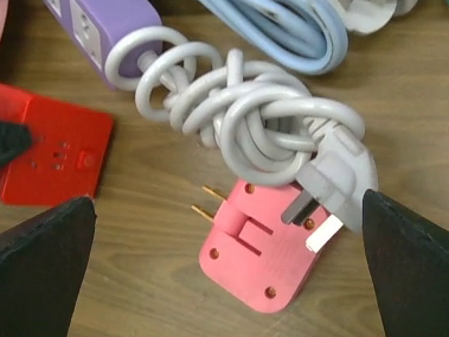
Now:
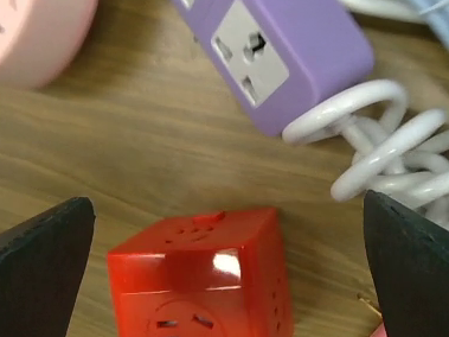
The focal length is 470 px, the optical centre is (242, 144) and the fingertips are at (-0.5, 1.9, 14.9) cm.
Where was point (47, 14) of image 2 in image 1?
out of view
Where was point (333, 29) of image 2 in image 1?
[128, 3]
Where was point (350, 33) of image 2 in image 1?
[140, 4]
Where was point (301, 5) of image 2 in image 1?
out of view
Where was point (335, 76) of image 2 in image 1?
[124, 28]
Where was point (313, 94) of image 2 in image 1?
[110, 41]
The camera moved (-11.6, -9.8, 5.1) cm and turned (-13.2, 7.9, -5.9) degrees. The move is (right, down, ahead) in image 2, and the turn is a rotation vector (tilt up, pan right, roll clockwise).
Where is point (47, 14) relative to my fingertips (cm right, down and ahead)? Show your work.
Same point in image 1: out of view, so can't triangulate
Depth ≈ 18.1 cm
Right of the camera = (x − centre x) × depth ÷ focal length = (47 − 242) × 18.1 ÷ 470 = -7.5 cm
Down from the camera = (y − centre y) × depth ÷ focal length = (14 − 144) × 18.1 ÷ 470 = -5.0 cm
From the fingertips = (right, down, depth) − fingertips = (-7.5, -5.0, 18.1) − (-0.5, 1.9, 14.9) = (-7.0, -6.9, 3.2) cm
If I closed now, would that point be between the fingertips? no
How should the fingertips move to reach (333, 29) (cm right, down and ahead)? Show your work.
Same point in image 1: (128, 3)
Lens distortion: small
With the camera's turn undone = (128, 3) rotated by (13.2, -7.9, 5.9) degrees = (63, -153)
Shift in x = 63 − 333 = -270 px
Pixels from centre = 63 − 242 = -179 px
Depth = (focal length × move right − pixels from centre × move ahead) ÷ shift = (470 × (-11.6) − (-179) × 5.1) ÷ (-270) = (-5452 − (-912.9)) ÷ (-270) = -4539.1 ÷ (-270) = 16.8 cm
Right of the camera = (x − centre x) × depth ÷ focal length = (333 − 242) × 16.8 ÷ 470 = 3.3 cm
Down from the camera = (y − centre y) × depth ÷ focal length = (29 − 144) × 16.8 ÷ 470 = -4.1 cm
From the fingertips = (right, down, depth) − fingertips = (3.3, -4.1, 16.8) − (-0.5, 1.9, 14.9) = (3.8, -6.0, 1.9) cm
If I closed now, would that point be between the fingertips? no
